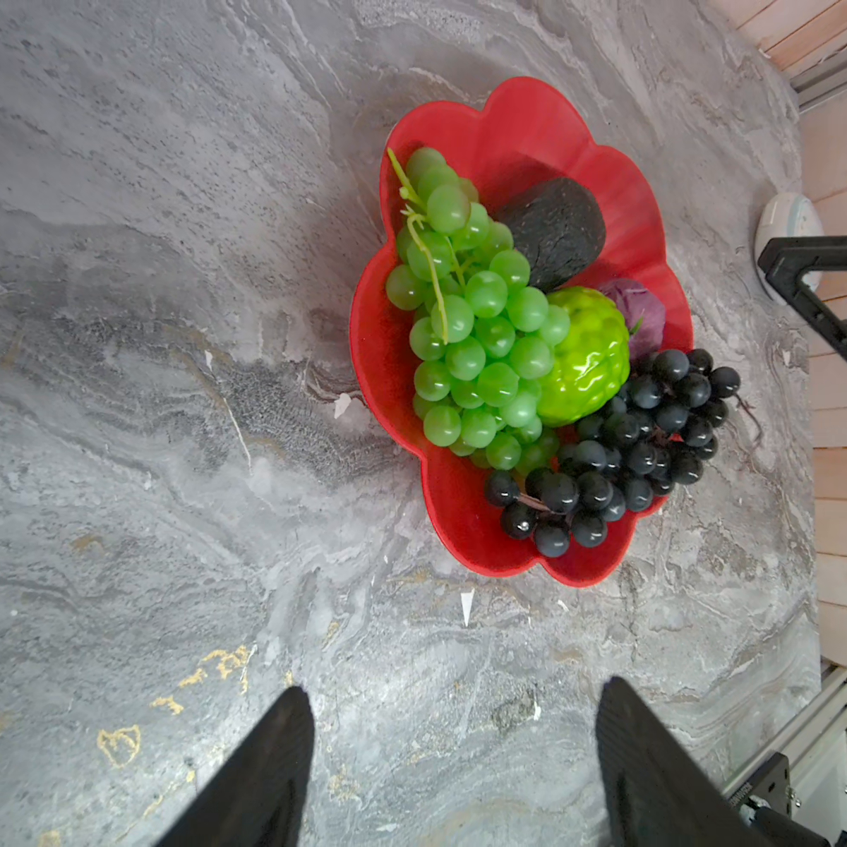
### What's the approach distance from the fingertips to the red scalloped fruit bowl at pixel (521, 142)? Roughly is fine.
0.23 meters in the pointing direction.

### The red scalloped fruit bowl: lateral and vertical shift needed to align the TCP? Roughly is fine.
0.04 meters to the right and 0.10 meters up, roughly.

